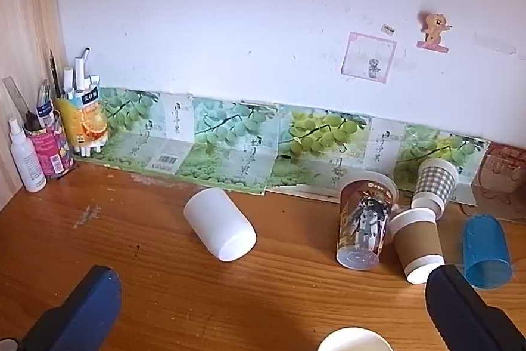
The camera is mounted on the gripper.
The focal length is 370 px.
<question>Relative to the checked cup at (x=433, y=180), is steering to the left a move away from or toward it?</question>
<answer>away from</answer>
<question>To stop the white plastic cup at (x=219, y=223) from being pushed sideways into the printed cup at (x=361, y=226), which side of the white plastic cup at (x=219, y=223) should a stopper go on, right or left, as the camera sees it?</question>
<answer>right</answer>
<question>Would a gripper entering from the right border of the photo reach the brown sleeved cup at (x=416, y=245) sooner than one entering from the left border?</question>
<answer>yes</answer>
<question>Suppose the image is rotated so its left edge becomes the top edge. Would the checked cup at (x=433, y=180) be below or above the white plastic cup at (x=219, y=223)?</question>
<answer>below</answer>
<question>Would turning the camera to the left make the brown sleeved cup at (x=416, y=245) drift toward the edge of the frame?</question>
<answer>yes</answer>
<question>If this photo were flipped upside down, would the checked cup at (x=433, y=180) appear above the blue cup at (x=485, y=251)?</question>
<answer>no</answer>
